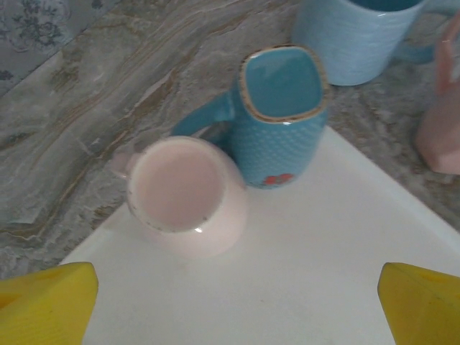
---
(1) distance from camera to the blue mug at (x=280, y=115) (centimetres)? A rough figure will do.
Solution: 16 centimeters
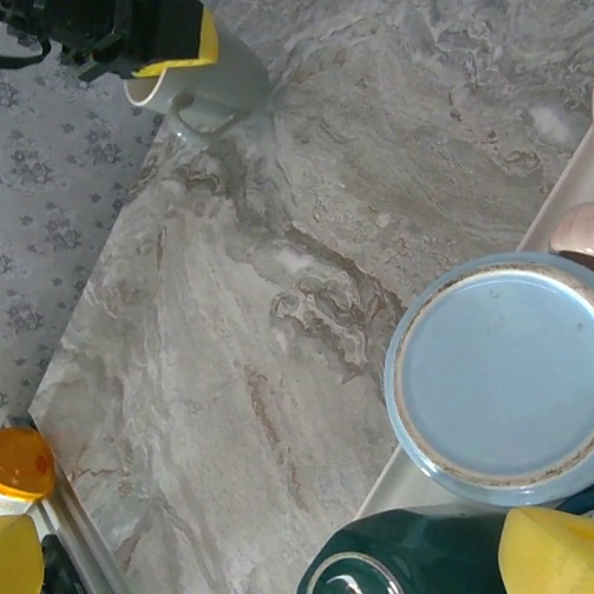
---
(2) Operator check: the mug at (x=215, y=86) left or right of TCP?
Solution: left
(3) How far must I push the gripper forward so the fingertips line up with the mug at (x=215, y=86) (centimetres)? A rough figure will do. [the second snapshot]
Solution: 41 centimeters
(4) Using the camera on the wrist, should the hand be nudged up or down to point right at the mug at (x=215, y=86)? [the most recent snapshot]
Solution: up
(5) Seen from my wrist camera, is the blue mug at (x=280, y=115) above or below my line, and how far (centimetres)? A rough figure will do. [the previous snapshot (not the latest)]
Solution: up by 3 centimeters
